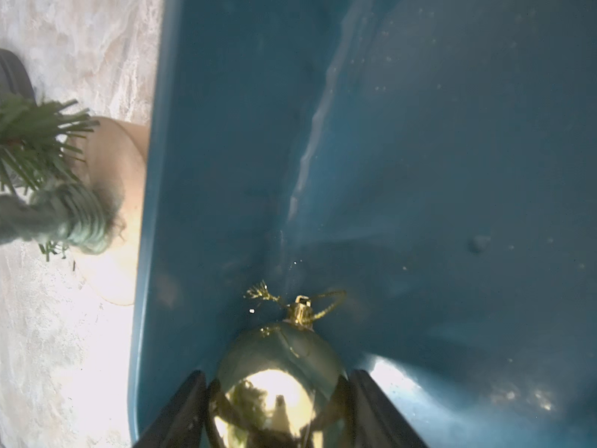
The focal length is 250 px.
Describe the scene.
A wrist camera looks down into a blue container, where dark gripper fingers are around a shiny gold ball ornament with a gold string. To the left, outside the container, a green artificial pine piece with a round wooden base rests on a pale, mottled surface.
Determine the distance from the blue tray at (433, 155) to the spot at pixel (413, 48). (Unit: centimetres)
Best guess: 3.4 centimetres.
Kindly provide the distance between the spot at pixel (129, 225) and the spot at pixel (369, 319). (Unit: centimetres)
Approximately 10.9 centimetres.
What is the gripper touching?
A shiny gold ball ornament
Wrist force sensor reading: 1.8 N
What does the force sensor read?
The wrist force sensor reads 1.8 N.
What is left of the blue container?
A small artificial pine piece with a round wooden base is to the left of the blue container.
